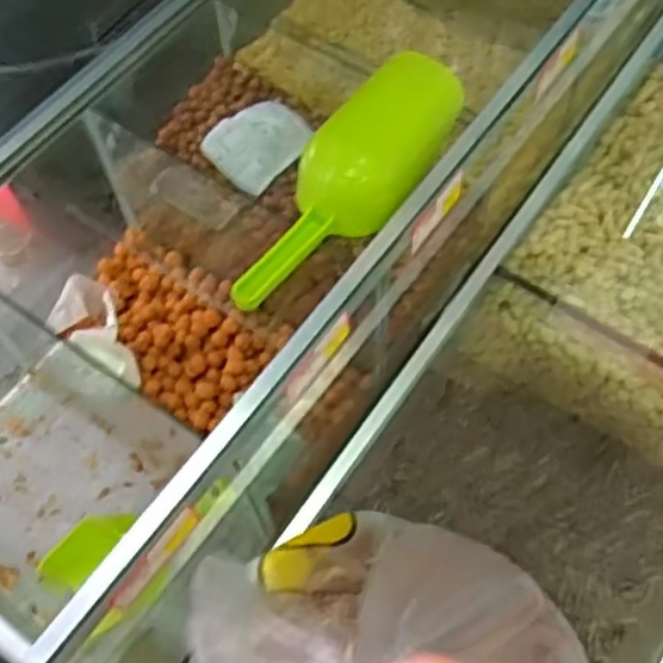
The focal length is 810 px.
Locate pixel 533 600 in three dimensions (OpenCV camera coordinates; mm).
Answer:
(135, 179, 539)

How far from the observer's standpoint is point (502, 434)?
841 millimetres

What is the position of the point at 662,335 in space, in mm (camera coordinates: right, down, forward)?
(327, 4, 791)

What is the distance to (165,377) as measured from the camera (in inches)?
28.52

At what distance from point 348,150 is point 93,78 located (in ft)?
0.731

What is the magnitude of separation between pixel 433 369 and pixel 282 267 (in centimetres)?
34.4

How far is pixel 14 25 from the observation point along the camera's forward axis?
5.254 feet

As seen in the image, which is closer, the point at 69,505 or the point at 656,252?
the point at 69,505

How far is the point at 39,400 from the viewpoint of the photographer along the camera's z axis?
0.776m

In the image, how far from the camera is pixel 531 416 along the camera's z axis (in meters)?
0.865

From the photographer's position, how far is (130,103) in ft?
4.158

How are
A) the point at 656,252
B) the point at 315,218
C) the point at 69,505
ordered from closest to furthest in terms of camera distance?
1. the point at 315,218
2. the point at 69,505
3. the point at 656,252

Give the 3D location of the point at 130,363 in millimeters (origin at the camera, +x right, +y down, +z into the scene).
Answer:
(-170, 27, 698)

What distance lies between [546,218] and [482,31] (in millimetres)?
212

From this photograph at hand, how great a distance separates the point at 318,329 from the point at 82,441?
1.097ft

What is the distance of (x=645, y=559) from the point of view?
78.5cm

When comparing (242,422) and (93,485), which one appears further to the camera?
(93,485)

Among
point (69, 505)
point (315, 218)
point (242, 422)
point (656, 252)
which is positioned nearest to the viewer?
point (242, 422)

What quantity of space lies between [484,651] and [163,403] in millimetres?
350

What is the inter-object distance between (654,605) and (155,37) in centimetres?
68.2

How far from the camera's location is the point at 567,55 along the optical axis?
0.663 meters

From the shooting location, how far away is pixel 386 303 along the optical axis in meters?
0.708

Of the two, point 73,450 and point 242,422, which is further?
point 73,450
